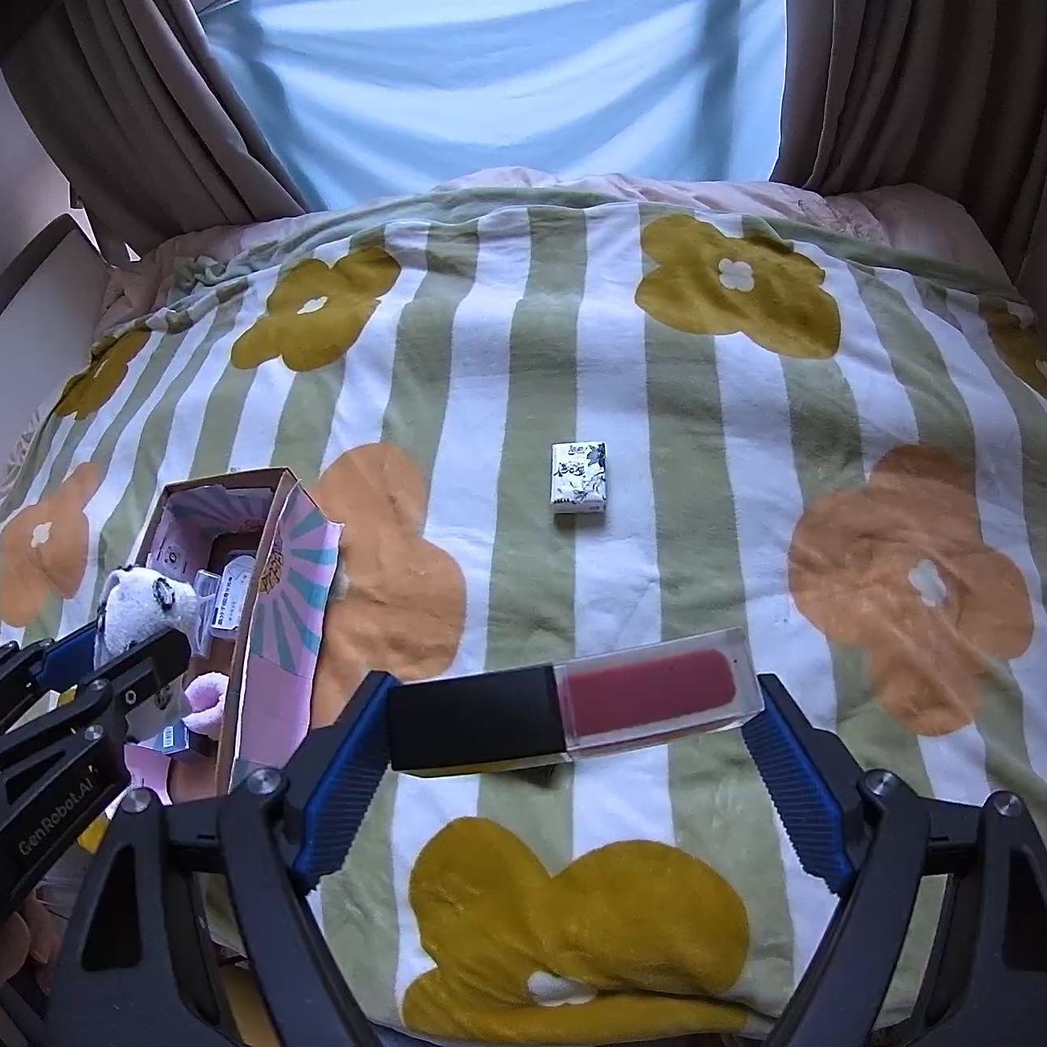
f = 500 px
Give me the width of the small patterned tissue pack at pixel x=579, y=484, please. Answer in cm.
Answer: 4.8
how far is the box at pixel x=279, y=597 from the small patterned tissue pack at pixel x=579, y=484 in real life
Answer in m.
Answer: 0.267
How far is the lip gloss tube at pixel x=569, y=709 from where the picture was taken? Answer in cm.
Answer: 9.8
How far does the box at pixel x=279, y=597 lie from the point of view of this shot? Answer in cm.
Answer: 34.1
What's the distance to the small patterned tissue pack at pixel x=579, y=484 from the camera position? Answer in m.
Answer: 0.422
